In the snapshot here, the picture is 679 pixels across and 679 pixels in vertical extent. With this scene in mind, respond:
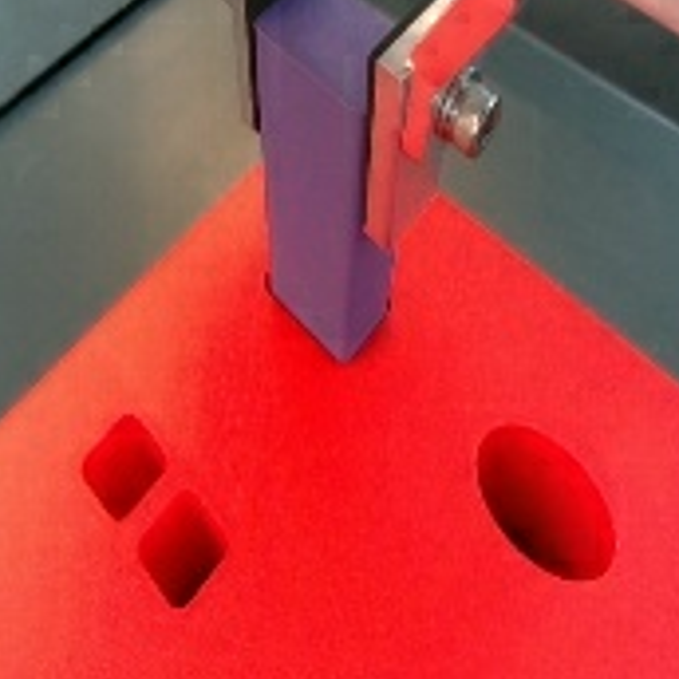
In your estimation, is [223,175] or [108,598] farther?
[223,175]

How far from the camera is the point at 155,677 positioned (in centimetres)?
14.6

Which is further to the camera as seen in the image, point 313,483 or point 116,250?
point 116,250

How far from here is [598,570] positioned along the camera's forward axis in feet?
0.548

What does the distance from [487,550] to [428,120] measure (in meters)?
0.088

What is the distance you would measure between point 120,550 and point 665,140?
270 mm

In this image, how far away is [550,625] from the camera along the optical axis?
154 millimetres

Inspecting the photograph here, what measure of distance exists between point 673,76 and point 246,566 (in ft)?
0.840

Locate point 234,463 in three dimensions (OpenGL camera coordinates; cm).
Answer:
(-2.8, -2.5, -16.8)

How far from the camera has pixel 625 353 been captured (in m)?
0.185

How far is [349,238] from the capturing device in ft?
0.483

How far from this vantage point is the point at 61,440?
0.553ft

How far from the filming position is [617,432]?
0.573 feet

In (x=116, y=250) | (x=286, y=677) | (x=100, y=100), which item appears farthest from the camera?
(x=100, y=100)

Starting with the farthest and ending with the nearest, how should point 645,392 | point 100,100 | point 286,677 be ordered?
point 100,100, point 645,392, point 286,677

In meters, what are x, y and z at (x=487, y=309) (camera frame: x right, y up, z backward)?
(0.045, 0.007, -0.190)

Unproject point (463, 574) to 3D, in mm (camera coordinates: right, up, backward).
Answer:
(30, -43, -158)

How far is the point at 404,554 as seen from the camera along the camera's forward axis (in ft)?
0.523

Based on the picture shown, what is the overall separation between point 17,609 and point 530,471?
0.458ft

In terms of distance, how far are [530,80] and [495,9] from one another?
8.81 inches

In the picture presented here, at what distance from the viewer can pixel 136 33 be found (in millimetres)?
313

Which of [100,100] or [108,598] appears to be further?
[100,100]

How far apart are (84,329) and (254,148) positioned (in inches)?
3.87
